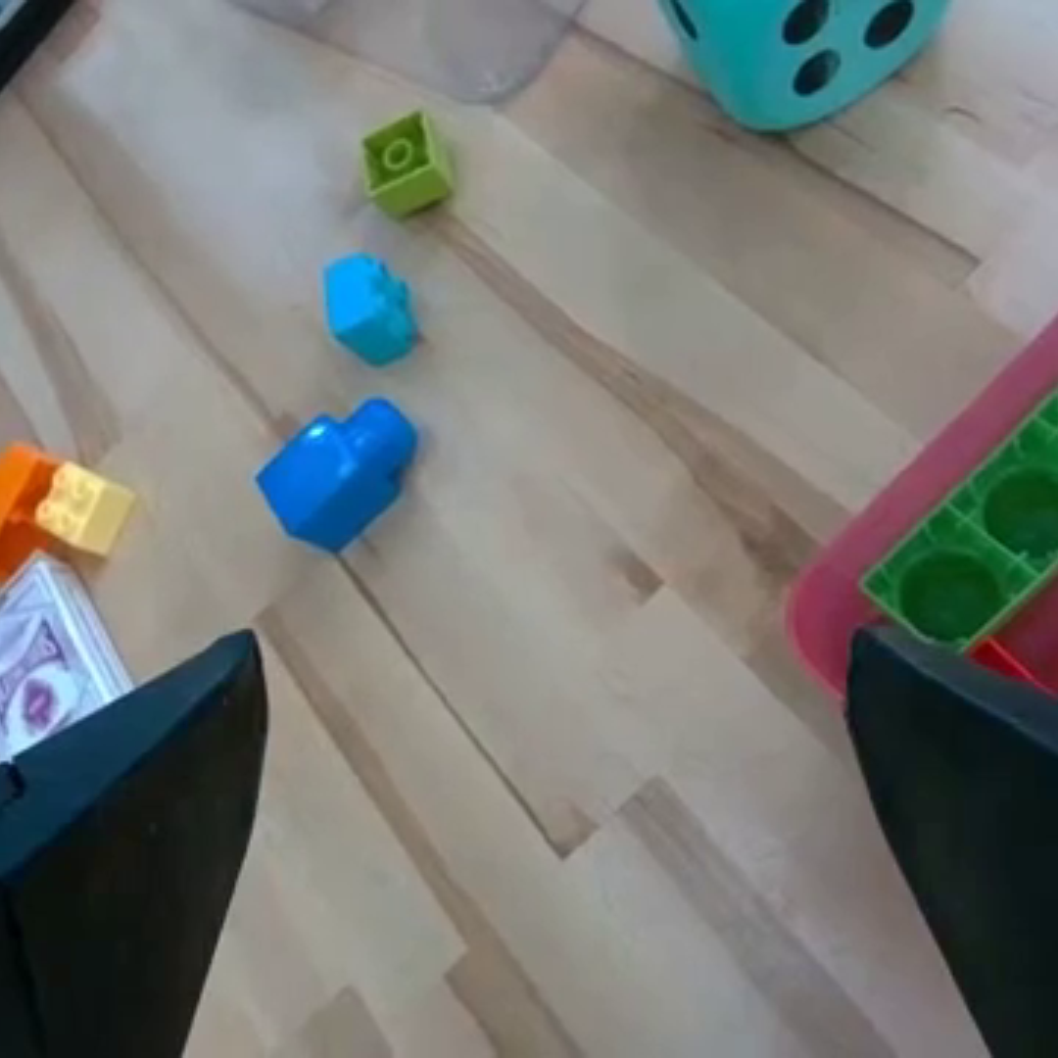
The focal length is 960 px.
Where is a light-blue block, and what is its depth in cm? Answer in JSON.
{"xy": [365, 295], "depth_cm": 36.9}
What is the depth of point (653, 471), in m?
0.333
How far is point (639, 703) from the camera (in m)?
0.314
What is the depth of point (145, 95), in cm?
51.9
